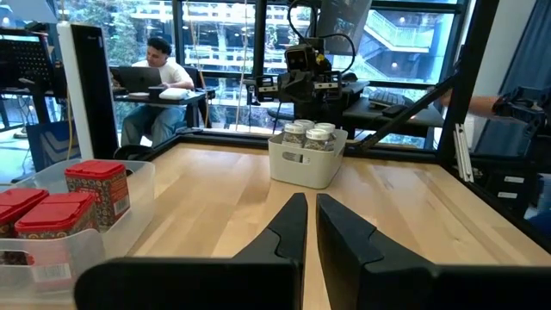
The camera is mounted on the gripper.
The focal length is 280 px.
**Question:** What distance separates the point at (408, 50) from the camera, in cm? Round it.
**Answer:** Close to 305 cm.

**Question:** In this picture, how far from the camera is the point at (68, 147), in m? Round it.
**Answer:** Its depth is about 2.52 m.

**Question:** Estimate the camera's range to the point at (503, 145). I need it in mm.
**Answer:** Close to 2371 mm.

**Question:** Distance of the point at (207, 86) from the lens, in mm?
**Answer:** The point at (207, 86) sits about 3183 mm away.

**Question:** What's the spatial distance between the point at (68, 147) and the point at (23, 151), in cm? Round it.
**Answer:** Around 103 cm.

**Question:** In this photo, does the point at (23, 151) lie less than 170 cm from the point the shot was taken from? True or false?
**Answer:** false

